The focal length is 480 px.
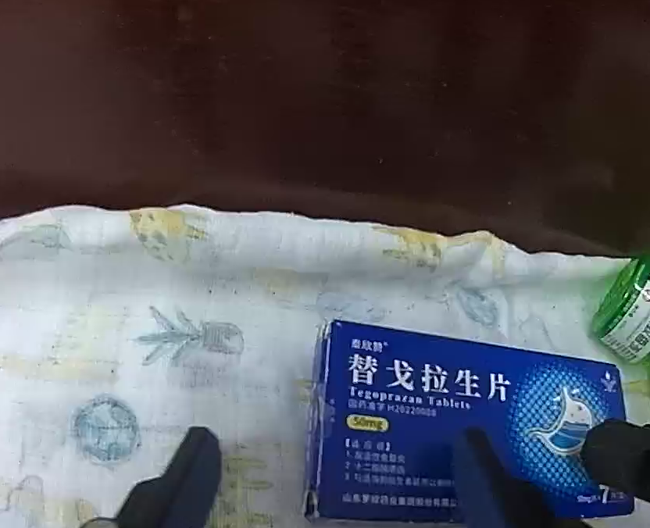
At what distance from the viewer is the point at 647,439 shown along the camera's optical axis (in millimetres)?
98

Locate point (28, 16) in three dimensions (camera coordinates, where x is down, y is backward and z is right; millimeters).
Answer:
(-55, -78, -63)

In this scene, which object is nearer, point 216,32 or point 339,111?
point 216,32

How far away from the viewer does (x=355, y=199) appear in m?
0.138

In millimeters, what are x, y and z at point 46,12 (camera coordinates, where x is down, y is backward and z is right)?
(-55, -79, -59)

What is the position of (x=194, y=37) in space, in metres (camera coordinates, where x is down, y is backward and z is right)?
(-0.049, -0.093, -0.028)

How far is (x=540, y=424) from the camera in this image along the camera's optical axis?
0.414ft

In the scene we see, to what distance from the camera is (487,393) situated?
0.422 feet

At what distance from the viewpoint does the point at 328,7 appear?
0.092m

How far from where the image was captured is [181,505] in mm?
84

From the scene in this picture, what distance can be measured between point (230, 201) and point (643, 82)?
12.6cm

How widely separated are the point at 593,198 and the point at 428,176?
65 millimetres

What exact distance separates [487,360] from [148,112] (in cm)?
11.5

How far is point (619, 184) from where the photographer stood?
0.475 feet

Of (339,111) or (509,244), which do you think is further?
(509,244)

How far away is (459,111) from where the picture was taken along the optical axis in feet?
0.384

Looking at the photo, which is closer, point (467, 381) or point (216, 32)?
point (216, 32)

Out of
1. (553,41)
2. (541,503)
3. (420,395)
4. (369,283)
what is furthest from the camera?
(369,283)

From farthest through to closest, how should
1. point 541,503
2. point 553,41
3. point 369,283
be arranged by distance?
1. point 369,283
2. point 553,41
3. point 541,503

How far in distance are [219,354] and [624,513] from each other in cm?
13.7

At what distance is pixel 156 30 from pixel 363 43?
0.045 metres

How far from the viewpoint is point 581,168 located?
13.7 cm

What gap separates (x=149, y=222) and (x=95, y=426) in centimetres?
5.8
